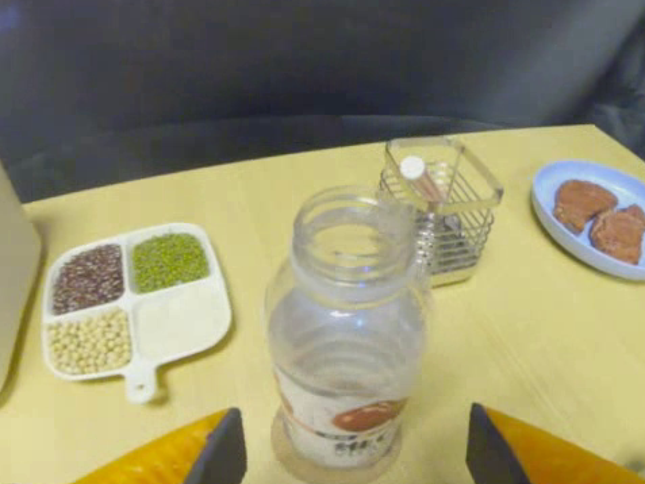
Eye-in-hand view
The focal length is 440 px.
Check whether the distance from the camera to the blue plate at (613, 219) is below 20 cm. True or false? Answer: False.
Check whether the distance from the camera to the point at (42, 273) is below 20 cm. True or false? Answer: False.
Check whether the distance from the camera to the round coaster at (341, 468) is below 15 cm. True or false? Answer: False.
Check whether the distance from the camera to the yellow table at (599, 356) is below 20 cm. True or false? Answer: False.
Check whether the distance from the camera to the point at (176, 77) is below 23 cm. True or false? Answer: False.
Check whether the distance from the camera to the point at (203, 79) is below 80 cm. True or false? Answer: True.
